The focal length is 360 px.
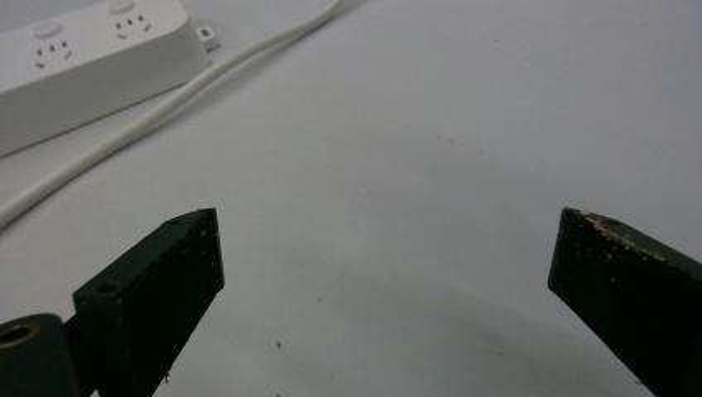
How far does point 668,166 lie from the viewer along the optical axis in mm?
155

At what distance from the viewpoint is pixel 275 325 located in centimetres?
12.7

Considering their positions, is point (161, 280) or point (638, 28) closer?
point (161, 280)

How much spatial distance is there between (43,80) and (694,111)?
318 millimetres

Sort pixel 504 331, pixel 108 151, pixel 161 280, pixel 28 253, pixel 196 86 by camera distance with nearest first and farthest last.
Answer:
pixel 161 280, pixel 504 331, pixel 28 253, pixel 108 151, pixel 196 86

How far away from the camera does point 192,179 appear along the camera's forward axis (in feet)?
0.56

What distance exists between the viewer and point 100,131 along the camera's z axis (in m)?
0.20

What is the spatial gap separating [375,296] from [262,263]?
0.151 feet

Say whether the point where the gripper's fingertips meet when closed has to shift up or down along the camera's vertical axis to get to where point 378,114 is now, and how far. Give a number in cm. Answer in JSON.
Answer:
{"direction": "up", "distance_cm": 5.0}

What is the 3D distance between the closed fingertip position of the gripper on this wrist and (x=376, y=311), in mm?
37

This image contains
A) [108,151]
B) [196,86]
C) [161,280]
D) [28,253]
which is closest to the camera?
[161,280]

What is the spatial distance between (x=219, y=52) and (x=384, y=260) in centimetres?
18.3

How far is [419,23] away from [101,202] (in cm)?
21.2

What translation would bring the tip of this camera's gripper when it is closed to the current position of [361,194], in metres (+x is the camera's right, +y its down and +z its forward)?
(-0.004, -0.008, 0.046)

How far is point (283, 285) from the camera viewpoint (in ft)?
0.45

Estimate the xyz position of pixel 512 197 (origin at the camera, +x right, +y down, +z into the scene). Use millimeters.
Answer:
(68, 0, 151)

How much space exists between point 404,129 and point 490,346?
0.345ft

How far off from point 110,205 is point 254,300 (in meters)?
0.09

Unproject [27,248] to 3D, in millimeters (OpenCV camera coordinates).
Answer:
(-139, 22, 154)

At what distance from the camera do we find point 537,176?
157 millimetres

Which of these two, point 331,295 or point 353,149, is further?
point 353,149

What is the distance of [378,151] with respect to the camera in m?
0.17

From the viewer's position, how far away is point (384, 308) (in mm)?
128

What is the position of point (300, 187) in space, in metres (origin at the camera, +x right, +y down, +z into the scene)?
(-0.023, -0.005, 0.163)

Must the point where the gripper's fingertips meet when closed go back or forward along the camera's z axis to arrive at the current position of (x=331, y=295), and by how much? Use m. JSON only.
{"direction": "forward", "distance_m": 0.020}

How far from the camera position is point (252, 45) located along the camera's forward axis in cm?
22.5

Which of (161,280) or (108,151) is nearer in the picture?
(161,280)
